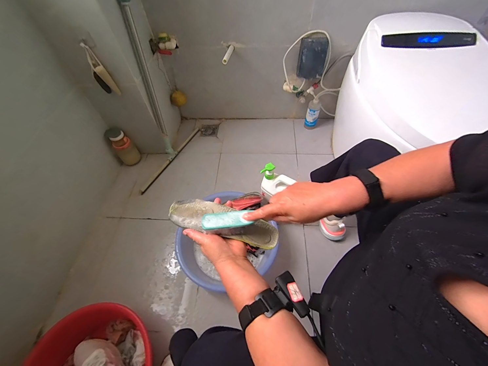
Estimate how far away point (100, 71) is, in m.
0.76
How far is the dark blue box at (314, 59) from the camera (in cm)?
96.1
